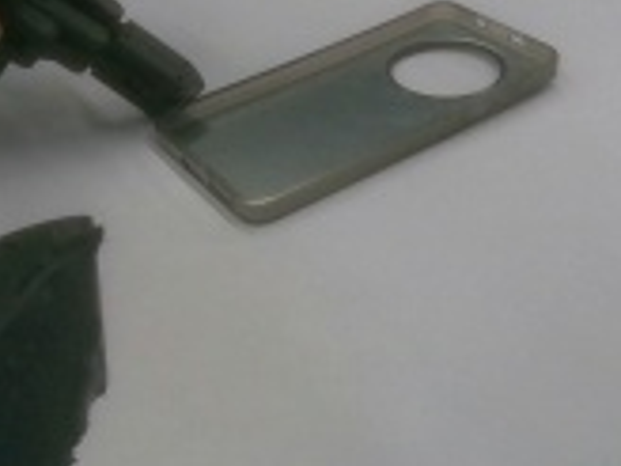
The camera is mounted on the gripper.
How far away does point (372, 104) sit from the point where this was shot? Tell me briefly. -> In this image, the depth of point (372, 104) is roughly 35.2 cm.
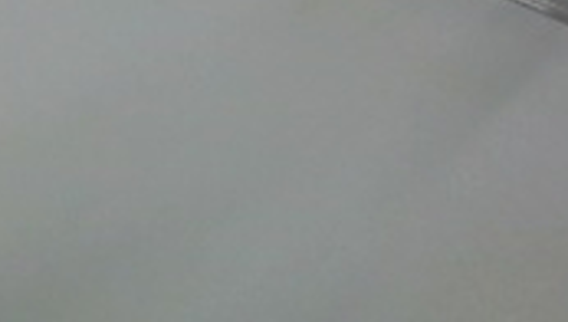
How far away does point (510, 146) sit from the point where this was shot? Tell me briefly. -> In this image, the depth of point (510, 146) is roughly 29.9 cm.
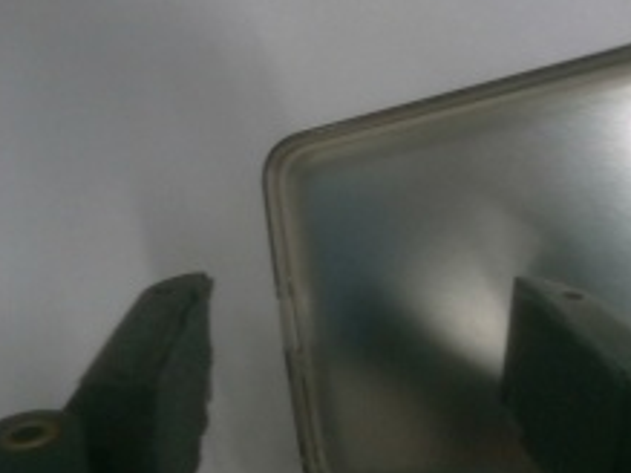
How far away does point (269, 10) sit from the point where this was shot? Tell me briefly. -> In this image, the depth of point (269, 10) is roughly 26.3 cm.
